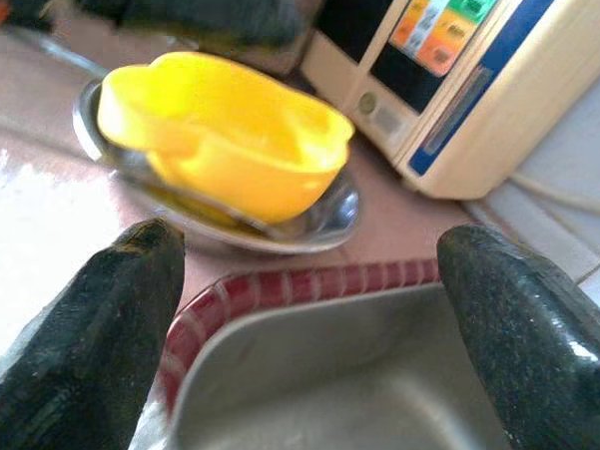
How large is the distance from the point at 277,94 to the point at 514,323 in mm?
215

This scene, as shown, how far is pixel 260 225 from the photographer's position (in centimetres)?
19.1

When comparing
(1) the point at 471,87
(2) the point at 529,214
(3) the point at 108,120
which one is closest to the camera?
(3) the point at 108,120

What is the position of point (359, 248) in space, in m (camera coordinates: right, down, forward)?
(0.040, 0.016, 0.268)

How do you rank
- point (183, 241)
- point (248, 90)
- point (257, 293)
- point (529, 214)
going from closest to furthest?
1. point (183, 241)
2. point (257, 293)
3. point (248, 90)
4. point (529, 214)

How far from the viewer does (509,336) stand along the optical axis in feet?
0.231

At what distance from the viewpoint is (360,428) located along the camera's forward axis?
346 millimetres

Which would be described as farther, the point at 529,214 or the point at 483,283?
the point at 529,214

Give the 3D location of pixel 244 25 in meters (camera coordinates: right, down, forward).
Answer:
(-0.020, -0.071, 0.140)

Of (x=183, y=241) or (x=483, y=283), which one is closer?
(x=483, y=283)

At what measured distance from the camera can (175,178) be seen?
0.573 feet

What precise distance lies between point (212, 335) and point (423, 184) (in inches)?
8.54

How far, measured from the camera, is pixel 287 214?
200 mm

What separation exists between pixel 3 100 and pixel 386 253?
0.811ft

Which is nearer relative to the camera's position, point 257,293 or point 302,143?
point 257,293

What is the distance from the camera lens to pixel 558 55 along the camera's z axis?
273 millimetres

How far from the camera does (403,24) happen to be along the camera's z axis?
0.330m

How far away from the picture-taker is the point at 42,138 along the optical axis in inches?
8.02

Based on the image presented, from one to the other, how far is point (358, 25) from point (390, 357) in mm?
307

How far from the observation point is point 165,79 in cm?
20.7

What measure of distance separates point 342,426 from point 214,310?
0.218 meters

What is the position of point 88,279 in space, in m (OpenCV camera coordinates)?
(-0.035, 0.009, 0.066)

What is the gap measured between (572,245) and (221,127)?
0.348 m
